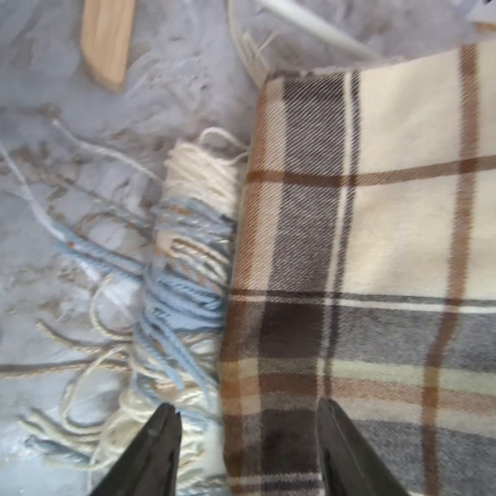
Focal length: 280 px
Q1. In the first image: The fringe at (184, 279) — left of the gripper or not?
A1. Yes.

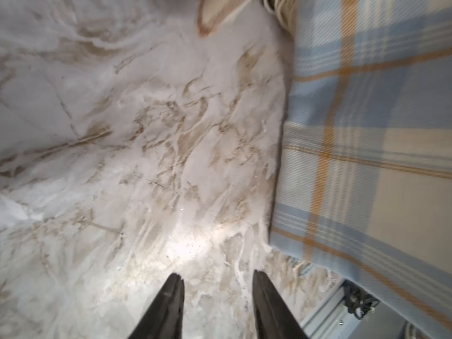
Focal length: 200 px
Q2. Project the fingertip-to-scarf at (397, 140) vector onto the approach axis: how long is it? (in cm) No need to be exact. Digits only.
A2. 11

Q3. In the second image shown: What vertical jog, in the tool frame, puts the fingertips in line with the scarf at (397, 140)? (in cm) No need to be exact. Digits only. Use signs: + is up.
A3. 3

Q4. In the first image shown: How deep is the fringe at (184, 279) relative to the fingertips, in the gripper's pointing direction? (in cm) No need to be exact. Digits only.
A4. 11

